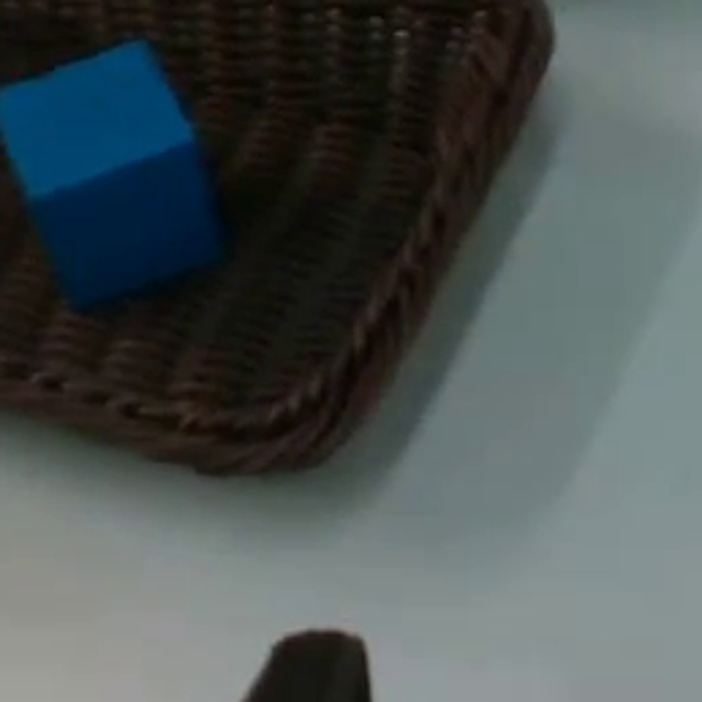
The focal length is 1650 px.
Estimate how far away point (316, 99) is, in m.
0.544
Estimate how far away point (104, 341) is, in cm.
48.8
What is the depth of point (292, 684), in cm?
10.6
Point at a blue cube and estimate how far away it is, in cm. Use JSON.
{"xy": [99, 137], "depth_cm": 47.2}
